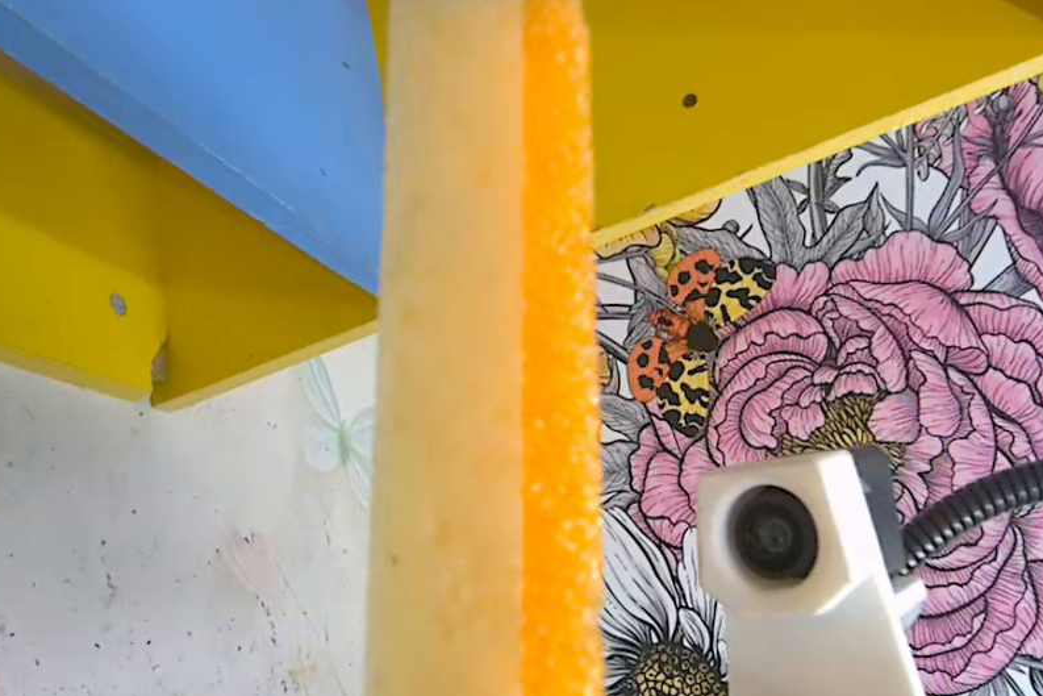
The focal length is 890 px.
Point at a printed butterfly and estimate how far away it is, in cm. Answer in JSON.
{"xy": [713, 284], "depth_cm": 77.0}
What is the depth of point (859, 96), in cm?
32.4
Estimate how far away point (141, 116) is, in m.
0.232
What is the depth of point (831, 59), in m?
0.330
